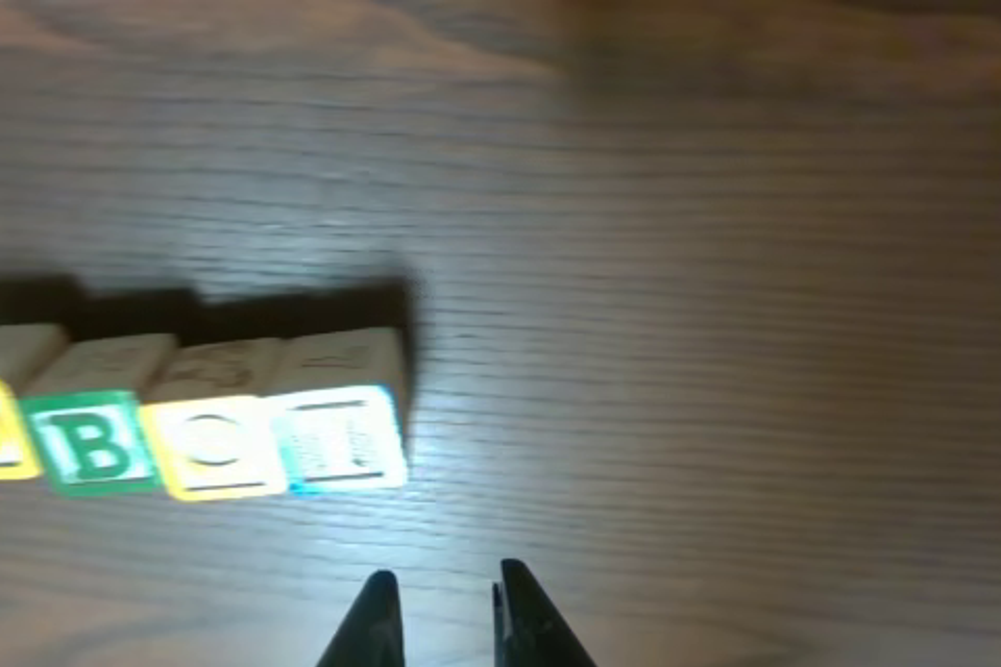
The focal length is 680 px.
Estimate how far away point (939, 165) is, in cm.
15.7
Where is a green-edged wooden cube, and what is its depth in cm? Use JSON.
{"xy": [82, 405], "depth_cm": 15.7}
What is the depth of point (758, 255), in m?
0.169
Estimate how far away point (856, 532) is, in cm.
20.9
